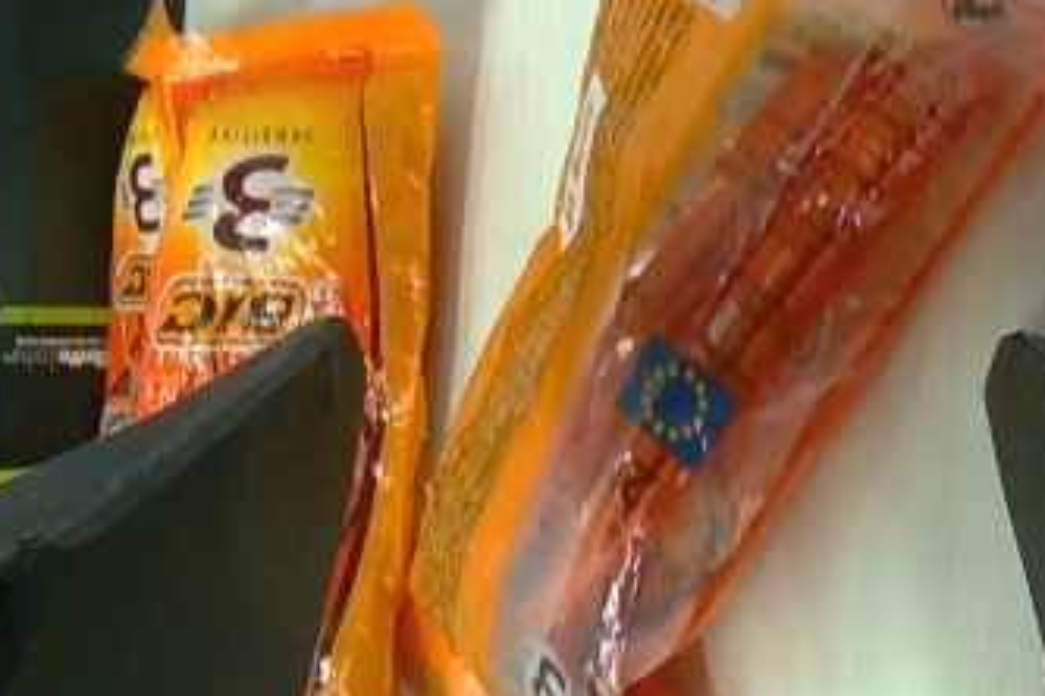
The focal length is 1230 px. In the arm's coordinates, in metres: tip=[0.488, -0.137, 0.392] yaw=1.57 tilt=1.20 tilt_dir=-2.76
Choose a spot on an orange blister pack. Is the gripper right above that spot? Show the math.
Orange blister pack: pixel (764, 333)
Going straight down, the gripper lands at: (729, 351)
Gap right in the picture ≈ 0.004 m
Gap up in the picture ≈ 0.003 m
Picture right, in the arm's axes = (cos(yaw), sin(yaw)) = (cos(1.57), sin(1.57)) = (0.001, 1.000)
Picture up, in the arm's axes = (-sin(yaw), cos(yaw)) = (-1.000, 0.001)
Move = gap right * picture right + gap up * picture up = 0.004 * (0.001, 1.000) + 0.003 * (-1.000, 0.001) = (-0.003, 0.004) m
Goal = tip + move = (0.488, -0.137) + (-0.003, 0.004) = (0.485, -0.133) m
Distance to move = sqrt((-0.003)^2 + 0.004^2) = 0.005 m
Lined up (within 0.02 m)? 0.005 < 0.02, so yes
